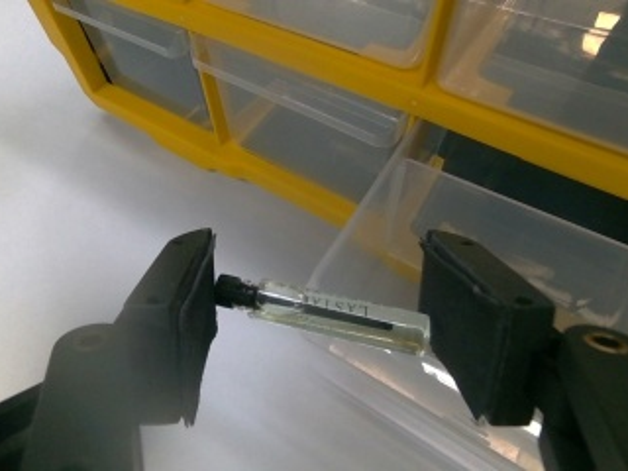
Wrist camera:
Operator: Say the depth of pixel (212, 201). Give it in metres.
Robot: 0.282 m.
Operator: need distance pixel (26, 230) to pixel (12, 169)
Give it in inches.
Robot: 2.5 in.
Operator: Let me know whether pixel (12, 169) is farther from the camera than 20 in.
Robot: No.
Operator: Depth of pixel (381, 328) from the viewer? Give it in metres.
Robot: 0.084 m.
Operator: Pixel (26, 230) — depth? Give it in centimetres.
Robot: 27.1 cm.
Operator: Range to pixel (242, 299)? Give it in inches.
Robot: 3.6 in.
